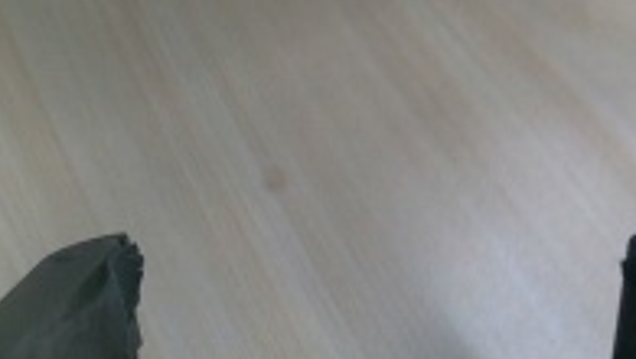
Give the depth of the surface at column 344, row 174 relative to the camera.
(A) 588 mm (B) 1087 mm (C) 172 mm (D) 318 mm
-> C
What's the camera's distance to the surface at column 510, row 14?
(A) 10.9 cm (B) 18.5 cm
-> B
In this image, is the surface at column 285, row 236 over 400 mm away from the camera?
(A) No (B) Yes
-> A
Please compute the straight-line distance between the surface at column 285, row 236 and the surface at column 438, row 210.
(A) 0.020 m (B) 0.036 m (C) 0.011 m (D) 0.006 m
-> B
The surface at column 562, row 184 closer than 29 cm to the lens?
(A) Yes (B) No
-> A
